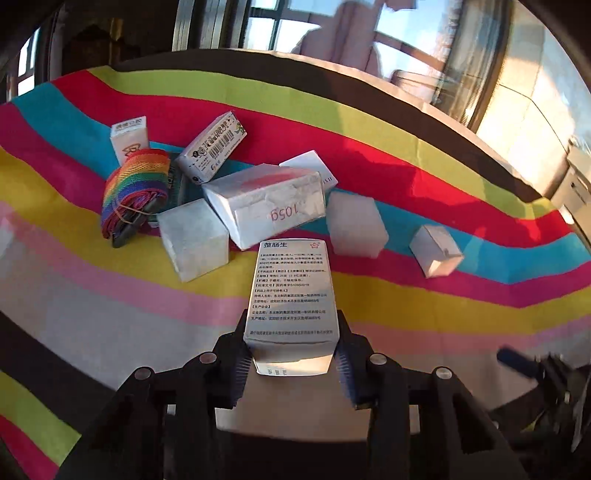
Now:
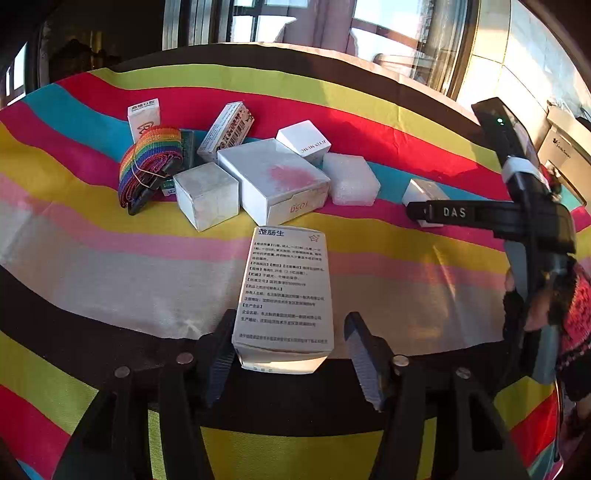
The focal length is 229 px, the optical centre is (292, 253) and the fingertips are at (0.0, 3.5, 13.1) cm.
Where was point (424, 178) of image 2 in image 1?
[437, 224]
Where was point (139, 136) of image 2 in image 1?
[125, 158]
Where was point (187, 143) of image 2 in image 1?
[177, 171]
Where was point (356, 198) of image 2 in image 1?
[360, 248]
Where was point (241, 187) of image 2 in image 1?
[231, 228]
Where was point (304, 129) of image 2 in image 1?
[310, 163]
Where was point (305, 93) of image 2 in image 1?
[316, 116]
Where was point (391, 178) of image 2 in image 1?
[401, 223]
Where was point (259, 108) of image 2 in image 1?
[261, 129]
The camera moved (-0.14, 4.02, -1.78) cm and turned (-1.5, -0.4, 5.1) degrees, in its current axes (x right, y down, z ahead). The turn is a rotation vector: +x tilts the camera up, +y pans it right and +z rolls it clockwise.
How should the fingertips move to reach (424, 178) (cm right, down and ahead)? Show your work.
Match in image 1: (437, 224)
Lens distortion: too large to triangulate
Depth ≈ 26.5 cm
Right of the camera ≈ 18.2 cm
Down from the camera ≈ -10.4 cm
Offset = (right, down, depth) − fingertips = (18.2, -10.4, 26.5) − (0.0, 3.5, 13.1) = (18.2, -13.9, 13.4) cm
Between the fingers? no
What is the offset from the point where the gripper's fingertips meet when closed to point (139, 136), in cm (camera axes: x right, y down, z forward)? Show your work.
Match in image 1: (125, 158)
Lens distortion: too large to triangulate
Depth ≈ 15.7 cm
Right of the camera ≈ -14.3 cm
Down from the camera ≈ -11.1 cm
Offset = (right, down, depth) − fingertips = (-14.3, -11.1, 15.7) − (0.0, 3.5, 13.1) = (-14.3, -14.6, 2.6) cm
Between the fingers? no
